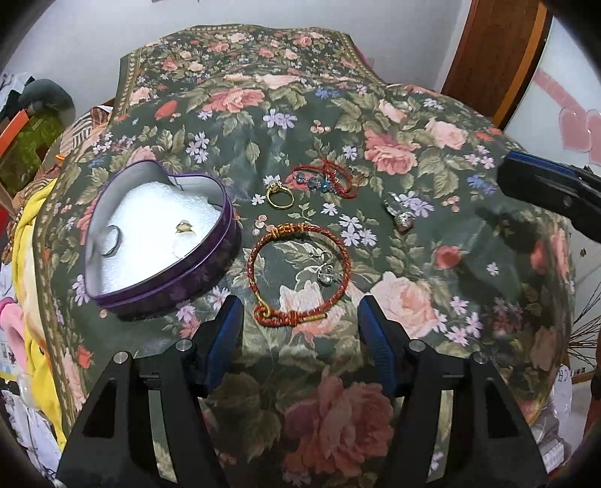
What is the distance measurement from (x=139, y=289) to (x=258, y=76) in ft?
0.89

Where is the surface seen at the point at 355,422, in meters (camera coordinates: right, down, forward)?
(0.027, 0.092, 0.088)

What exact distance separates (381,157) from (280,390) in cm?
19.9

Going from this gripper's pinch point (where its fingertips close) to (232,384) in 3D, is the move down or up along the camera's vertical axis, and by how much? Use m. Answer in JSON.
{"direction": "down", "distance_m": 0.037}

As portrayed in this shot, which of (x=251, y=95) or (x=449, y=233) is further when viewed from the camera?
(x=251, y=95)

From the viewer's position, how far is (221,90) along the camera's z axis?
0.660ft

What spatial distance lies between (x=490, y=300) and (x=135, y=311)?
0.747 ft

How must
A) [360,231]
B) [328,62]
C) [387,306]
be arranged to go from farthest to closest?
1. [328,62]
2. [360,231]
3. [387,306]

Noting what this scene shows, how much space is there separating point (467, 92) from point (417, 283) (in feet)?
7.08

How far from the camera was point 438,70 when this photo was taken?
1.41 metres

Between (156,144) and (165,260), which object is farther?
(156,144)

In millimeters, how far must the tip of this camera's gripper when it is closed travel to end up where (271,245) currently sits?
40

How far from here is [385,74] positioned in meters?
1.47

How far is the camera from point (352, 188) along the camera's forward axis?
6.92 inches

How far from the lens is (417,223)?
160 millimetres

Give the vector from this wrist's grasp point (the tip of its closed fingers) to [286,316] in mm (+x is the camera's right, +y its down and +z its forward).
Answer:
(-8, 5, -10)

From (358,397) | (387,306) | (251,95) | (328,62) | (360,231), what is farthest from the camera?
(328,62)

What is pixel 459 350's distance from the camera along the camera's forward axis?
0.344 feet

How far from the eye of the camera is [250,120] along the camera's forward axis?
0.579 feet

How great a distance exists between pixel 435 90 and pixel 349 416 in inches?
101.02

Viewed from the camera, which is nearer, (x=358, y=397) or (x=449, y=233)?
(x=358, y=397)

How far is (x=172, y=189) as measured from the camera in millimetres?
132

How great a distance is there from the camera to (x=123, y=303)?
93 millimetres

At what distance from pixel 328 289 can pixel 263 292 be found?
1.46 inches

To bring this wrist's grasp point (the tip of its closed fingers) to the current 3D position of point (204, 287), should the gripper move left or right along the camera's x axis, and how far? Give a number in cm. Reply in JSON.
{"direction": "left", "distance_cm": 5.8}

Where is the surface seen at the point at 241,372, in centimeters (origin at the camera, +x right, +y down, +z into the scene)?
(-3.1, 6.7, 10.2)

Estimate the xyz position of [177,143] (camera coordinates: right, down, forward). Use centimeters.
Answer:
(-11.0, -8.8, 17.1)
